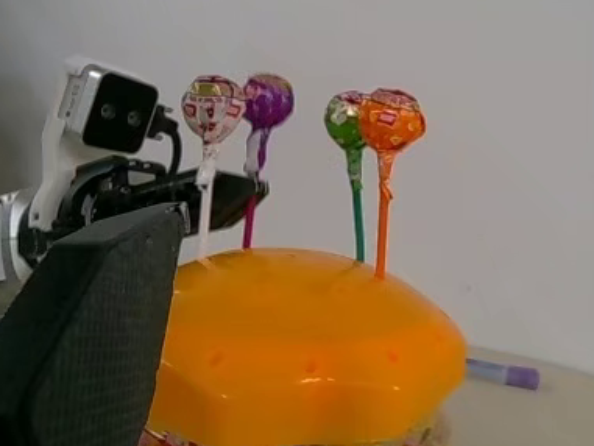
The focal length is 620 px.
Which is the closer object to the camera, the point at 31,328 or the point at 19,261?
the point at 31,328

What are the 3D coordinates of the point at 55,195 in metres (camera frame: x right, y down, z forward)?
(-0.122, -0.014, 0.324)

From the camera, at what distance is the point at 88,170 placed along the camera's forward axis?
323 millimetres

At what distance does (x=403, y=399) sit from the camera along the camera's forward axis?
8.09 inches

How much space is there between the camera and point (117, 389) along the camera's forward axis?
7.6 cm

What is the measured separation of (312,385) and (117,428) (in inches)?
5.26

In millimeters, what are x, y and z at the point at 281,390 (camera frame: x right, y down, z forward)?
(-5, 55, 205)

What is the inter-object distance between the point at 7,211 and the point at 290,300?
0.678 ft

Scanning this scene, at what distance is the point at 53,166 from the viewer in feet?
1.046

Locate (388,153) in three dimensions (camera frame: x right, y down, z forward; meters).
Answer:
(0.039, -0.030, 0.259)

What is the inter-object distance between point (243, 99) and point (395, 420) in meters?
0.143

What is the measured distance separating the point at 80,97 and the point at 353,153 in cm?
13.4

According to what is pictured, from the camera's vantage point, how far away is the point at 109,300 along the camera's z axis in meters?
0.075

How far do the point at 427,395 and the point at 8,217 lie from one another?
0.863ft

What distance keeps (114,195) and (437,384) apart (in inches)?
7.67

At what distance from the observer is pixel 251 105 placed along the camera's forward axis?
26.5 cm

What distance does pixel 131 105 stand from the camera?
31.8 cm

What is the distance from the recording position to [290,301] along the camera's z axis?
9.36 inches

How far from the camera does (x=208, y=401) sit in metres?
0.216
